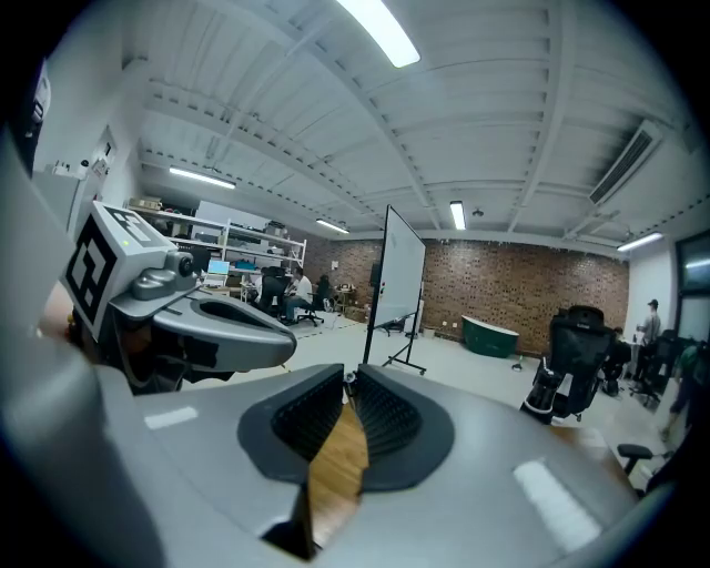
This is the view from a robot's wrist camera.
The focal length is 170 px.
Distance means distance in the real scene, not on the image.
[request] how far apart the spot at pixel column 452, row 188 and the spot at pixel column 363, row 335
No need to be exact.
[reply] around 3.3m
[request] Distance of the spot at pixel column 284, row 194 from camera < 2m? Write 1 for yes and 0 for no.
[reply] 0
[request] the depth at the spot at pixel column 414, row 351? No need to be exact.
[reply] around 2.9m
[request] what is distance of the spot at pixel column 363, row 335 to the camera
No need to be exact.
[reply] around 3.4m
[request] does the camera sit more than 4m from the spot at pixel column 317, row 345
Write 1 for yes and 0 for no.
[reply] 0
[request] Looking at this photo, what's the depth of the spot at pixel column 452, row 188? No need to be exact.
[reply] around 2.4m
